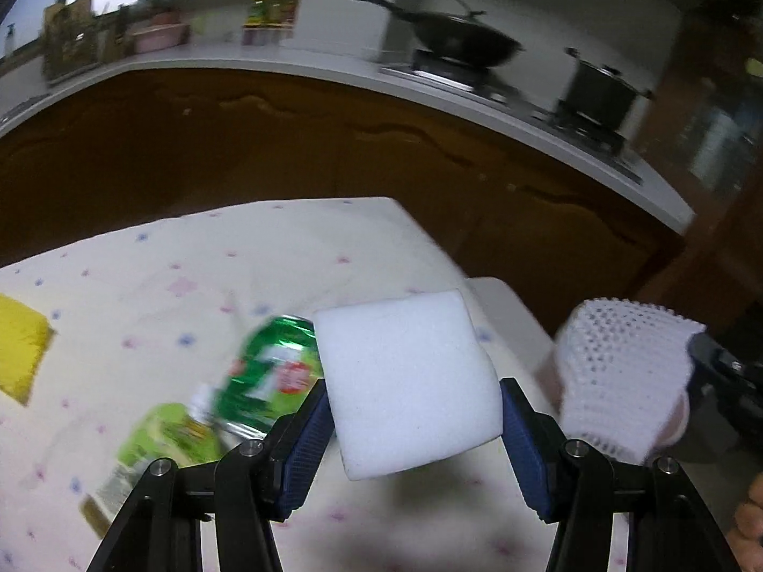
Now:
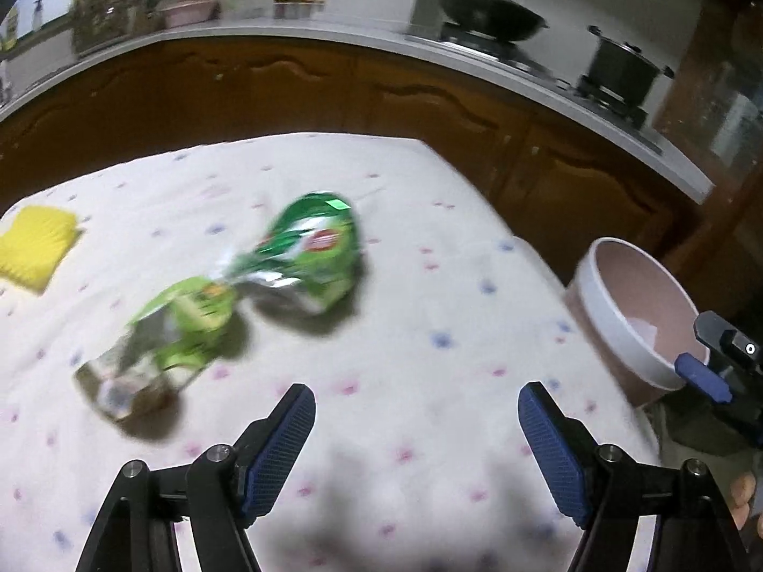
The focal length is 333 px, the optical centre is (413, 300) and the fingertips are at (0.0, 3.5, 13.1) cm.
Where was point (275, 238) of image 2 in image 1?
[247, 366]
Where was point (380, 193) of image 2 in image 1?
[351, 282]
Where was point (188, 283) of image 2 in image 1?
[169, 413]
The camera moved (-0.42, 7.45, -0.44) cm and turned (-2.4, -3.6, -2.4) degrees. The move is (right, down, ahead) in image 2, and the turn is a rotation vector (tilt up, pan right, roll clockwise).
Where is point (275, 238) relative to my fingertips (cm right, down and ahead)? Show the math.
Match in image 1: (247, 366)
Lens distortion: too large to triangulate
Estimated depth ≈ 21.7 cm
Right of the camera ≈ -9.8 cm
Down from the camera ≈ -4.4 cm
From the fingertips = (right, down, depth) - fingertips = (-9.8, -4.4, 21.7) - (0.0, 3.5, 13.1) = (-9.8, -7.9, 8.6) cm
Would closing now pinch that exact spot? no
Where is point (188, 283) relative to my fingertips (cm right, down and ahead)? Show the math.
Match in image 1: (169, 413)
Lens distortion: too large to triangulate
Estimated depth ≈ 18.0 cm
Right of the camera ≈ -14.6 cm
Down from the camera ≈ -1.1 cm
From the fingertips = (right, down, depth) - fingertips = (-14.6, -1.1, 18.0) - (0.0, 3.5, 13.1) = (-14.6, -4.6, 4.9) cm
Would closing now pinch that exact spot? no
